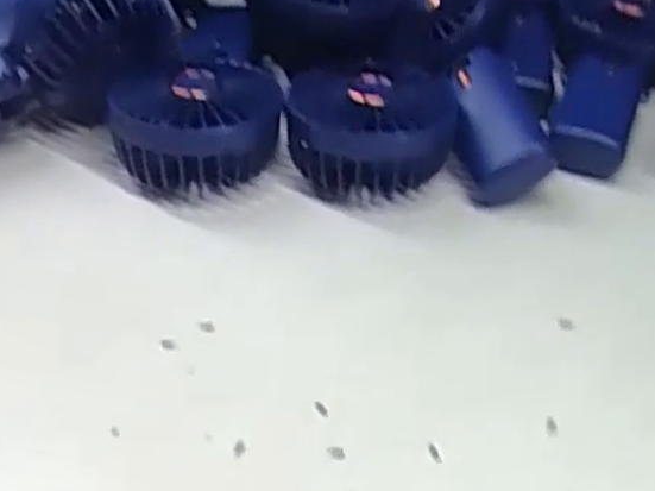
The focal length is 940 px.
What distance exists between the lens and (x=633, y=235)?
47.2 centimetres

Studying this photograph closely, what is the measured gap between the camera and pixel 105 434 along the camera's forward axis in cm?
36.0

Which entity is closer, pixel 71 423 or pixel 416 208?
pixel 71 423

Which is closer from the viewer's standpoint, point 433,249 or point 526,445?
point 526,445

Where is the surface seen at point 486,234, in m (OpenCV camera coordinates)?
(0.080, -0.005, 0.471)

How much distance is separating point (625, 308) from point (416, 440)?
0.419ft

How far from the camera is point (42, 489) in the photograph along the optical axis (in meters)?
0.33

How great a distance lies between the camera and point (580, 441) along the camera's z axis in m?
0.37

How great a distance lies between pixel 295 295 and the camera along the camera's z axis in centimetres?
42.4

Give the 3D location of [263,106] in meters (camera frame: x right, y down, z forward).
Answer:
(-0.032, -0.068, 0.464)

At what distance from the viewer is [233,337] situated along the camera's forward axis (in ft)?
1.33

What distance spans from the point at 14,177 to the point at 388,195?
0.20 meters

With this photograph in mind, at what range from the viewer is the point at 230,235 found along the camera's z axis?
18.31 inches

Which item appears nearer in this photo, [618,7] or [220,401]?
[220,401]

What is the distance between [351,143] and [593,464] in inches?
7.29

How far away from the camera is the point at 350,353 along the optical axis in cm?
39.2

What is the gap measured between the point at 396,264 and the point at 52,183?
19.0cm

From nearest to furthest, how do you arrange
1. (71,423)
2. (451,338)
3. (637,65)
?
(71,423), (451,338), (637,65)

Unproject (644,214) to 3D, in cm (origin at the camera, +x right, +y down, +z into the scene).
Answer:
(16.5, -1.6, 49.0)

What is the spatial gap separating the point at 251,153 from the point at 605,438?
0.718ft

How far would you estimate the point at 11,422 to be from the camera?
0.36 meters

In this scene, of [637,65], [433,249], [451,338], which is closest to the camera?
[451,338]

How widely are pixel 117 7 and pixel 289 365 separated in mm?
224
